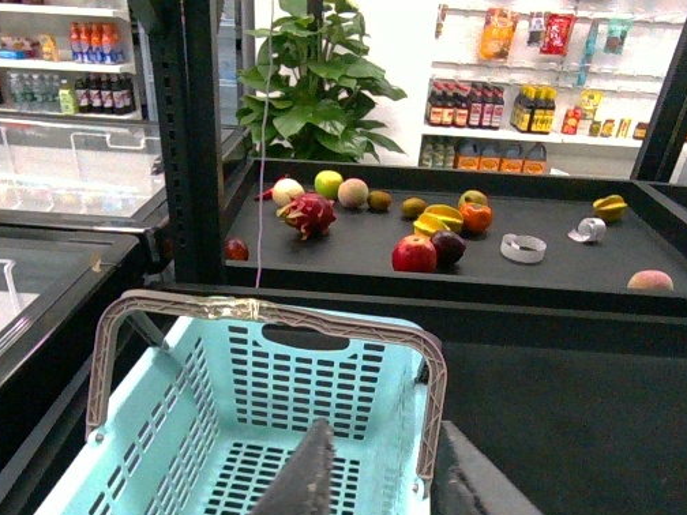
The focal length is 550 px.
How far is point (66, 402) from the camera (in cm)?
67.8
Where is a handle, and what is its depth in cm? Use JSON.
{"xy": [139, 303], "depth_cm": 44.0}
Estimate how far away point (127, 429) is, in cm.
48.7
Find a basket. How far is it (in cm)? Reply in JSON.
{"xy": [194, 435], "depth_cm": 64.2}
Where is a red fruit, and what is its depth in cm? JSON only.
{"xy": [415, 255], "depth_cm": 115.1}
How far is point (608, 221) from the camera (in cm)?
152.6
